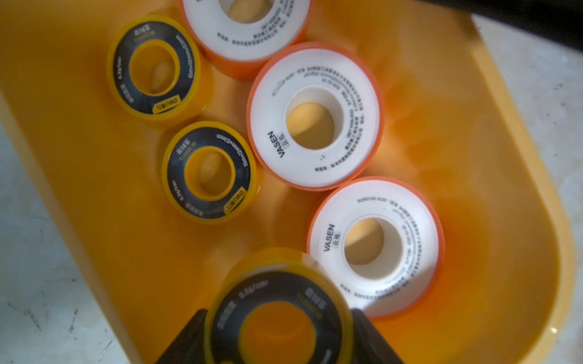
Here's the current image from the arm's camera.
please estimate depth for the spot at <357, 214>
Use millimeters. I'd estimate 122 mm.
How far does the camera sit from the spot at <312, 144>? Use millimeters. About 141 mm.
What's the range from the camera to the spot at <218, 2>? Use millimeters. About 122 mm.
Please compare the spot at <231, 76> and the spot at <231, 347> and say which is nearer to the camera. The spot at <231, 347> is nearer the lens.
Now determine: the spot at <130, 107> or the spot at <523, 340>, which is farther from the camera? I'd go with the spot at <130, 107>.
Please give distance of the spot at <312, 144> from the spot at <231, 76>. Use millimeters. I'd say 63 mm.
